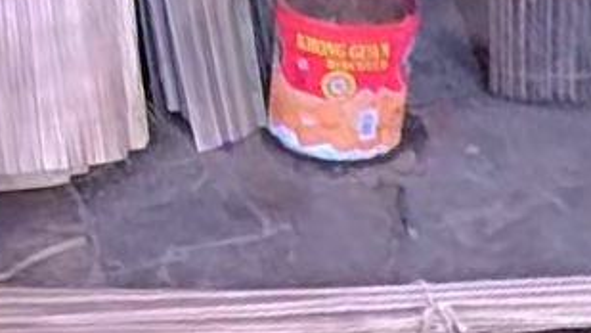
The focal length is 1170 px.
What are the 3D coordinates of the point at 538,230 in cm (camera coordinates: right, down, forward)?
(23.5, 6.3, 115.9)

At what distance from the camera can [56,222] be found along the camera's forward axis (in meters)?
1.104

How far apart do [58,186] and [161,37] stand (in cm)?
23.9

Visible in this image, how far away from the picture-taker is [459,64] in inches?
59.98

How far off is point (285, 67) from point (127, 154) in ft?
0.618

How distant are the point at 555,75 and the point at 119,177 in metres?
0.506

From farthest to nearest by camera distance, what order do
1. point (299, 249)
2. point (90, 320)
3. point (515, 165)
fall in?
point (515, 165) → point (299, 249) → point (90, 320)

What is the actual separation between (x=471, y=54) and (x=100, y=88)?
23.38 inches

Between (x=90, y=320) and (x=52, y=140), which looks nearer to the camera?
(x=90, y=320)

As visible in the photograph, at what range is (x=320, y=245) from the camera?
1122 millimetres

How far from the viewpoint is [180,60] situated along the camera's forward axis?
129.0 cm

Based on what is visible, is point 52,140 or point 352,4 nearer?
point 52,140

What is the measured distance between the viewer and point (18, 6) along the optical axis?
1.125m

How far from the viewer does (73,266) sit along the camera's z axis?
1.055 m

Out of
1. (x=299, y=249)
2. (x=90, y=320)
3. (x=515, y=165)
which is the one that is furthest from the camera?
(x=515, y=165)

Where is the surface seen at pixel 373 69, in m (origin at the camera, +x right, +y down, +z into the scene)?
(0.079, -0.098, 1.205)

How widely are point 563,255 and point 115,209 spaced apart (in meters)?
0.429

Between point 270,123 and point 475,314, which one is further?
point 270,123

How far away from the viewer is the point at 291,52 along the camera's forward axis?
1.211m

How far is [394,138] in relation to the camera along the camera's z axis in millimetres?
1258

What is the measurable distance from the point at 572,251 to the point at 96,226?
452mm

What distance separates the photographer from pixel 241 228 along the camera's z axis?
1122 millimetres

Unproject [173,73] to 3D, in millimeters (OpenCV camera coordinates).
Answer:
(-137, -104, 1310)
